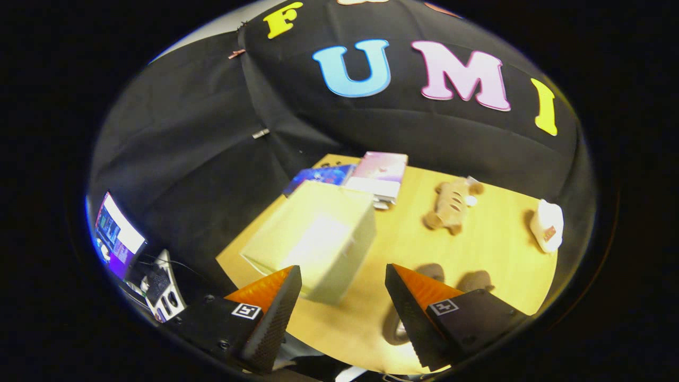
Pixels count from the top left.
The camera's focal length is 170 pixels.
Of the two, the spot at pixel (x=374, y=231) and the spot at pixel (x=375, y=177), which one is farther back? The spot at pixel (x=375, y=177)
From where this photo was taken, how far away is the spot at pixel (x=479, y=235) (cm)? Approximately 37cm
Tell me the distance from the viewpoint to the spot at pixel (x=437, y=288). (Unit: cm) Approximately 9cm
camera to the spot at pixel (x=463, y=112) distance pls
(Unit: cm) Approximately 45cm
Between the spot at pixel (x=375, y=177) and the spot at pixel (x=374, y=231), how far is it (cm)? Approximately 19cm
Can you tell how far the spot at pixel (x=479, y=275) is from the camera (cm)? Approximately 28cm
